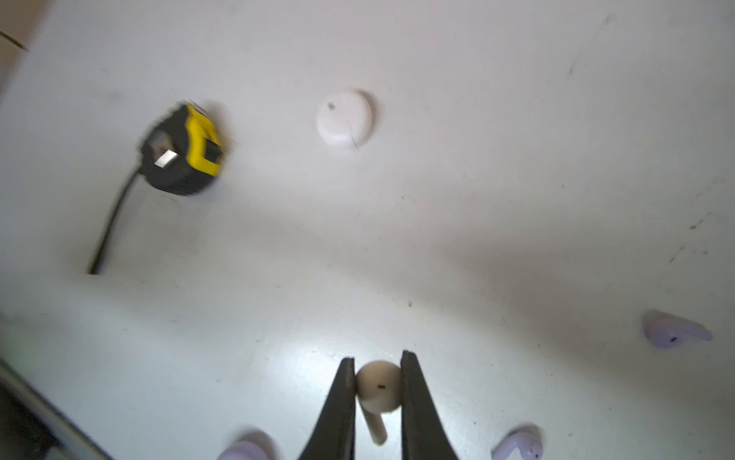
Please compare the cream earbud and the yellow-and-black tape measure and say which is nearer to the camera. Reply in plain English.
The cream earbud and the yellow-and-black tape measure differ in depth, and the closer of them is the cream earbud.
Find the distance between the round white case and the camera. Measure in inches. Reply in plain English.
The z-distance from the camera to the round white case is 8.6 inches.
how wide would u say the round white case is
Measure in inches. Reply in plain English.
From the image, the width of the round white case is estimated at 2.0 inches.
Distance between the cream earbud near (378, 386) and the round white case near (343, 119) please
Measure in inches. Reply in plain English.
In the real scene, the cream earbud and the round white case are separated by 7.5 inches, point to point.
